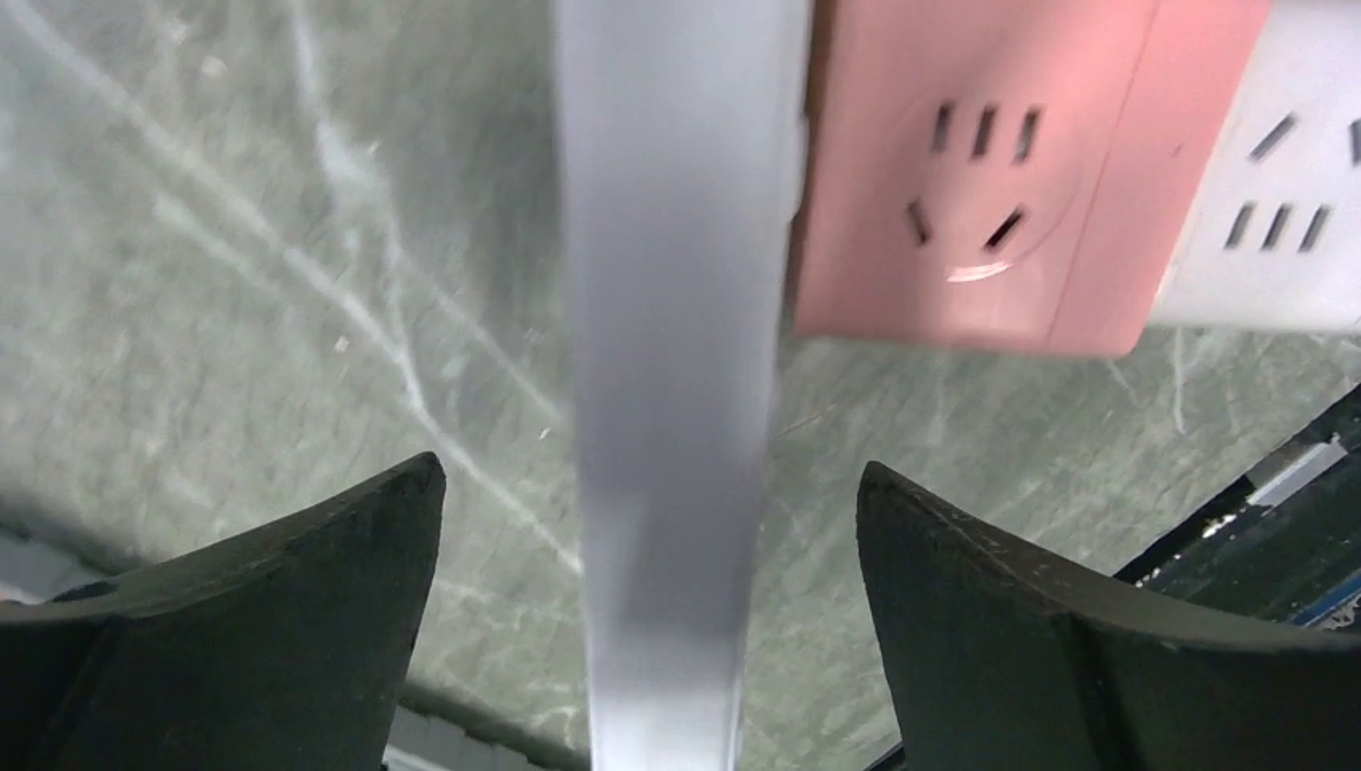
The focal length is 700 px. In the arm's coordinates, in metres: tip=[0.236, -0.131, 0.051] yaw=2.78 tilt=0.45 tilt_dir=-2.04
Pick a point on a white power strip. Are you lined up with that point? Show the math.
White power strip: at (1263, 273)
Spot straight below the gripper: (650, 471)
Offset right in the picture ≈ 0.109 m
Offset up in the picture ≈ 0.048 m
Picture right, in the arm's axes = (cos(yaw), sin(yaw)) = (cos(2.78), sin(2.78)) = (-0.935, 0.354)
Picture up, in the arm's axes = (-sin(yaw), cos(yaw)) = (-0.354, -0.935)
Move = offset right * picture right + offset up * picture up = 0.109 * (-0.935, 0.354) + 0.048 * (-0.354, -0.935) = (-0.119, -0.006) m
Goal = tip + move = (0.236, -0.131) + (-0.119, -0.006) = (0.117, -0.137) m
Distance to move = sqrt((-0.119)^2 + (-0.006)^2) = 0.119 m
Lined up (within 0.02 m)? 0.119 >= 0.02, so no
